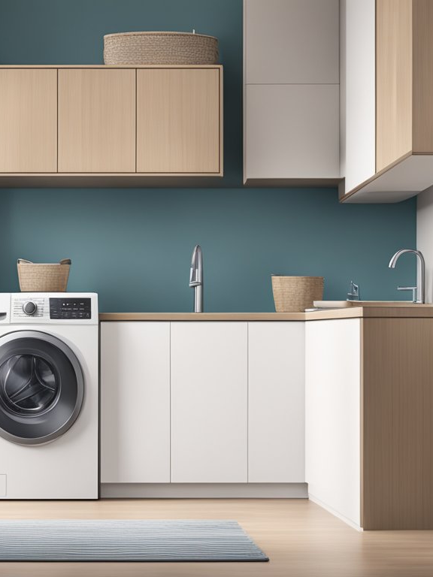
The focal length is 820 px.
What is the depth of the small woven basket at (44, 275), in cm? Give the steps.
Edges: (17, 273), (69, 273)
Actual span ≈ 23.8 cm
Span in the image = 69 − 17 = 52 px
Depth = focal length × actual span / span in the image = 820 × 23.8 / 52 = 375.3 cm
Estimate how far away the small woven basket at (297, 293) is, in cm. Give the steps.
Edges: (272, 293), (323, 293)
Actual span ≈ 24.0 cm
Span in the image = 323 − 272 = 51 px
Depth = focal length × actual span / span in the image = 820 × 24.0 / 51 = 385.9 cm
